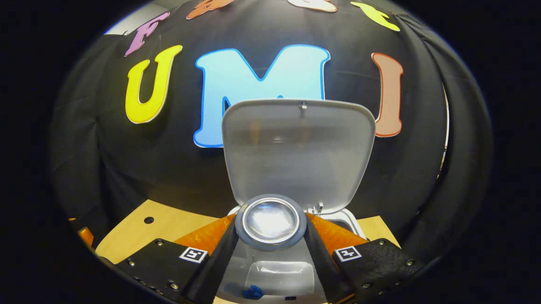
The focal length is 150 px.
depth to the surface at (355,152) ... 16.5 centimetres
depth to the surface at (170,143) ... 38.9 centimetres
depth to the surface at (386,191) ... 43.0 centimetres
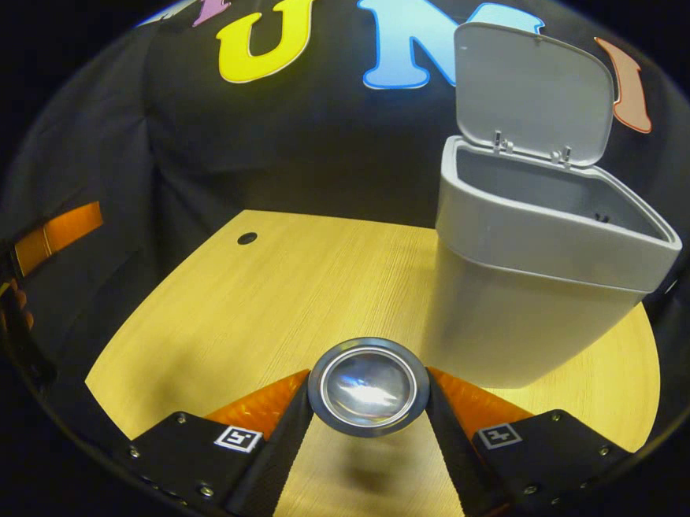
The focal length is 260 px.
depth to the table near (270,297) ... 45.4 centimetres
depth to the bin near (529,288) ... 14.3 centimetres
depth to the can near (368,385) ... 11.1 centimetres
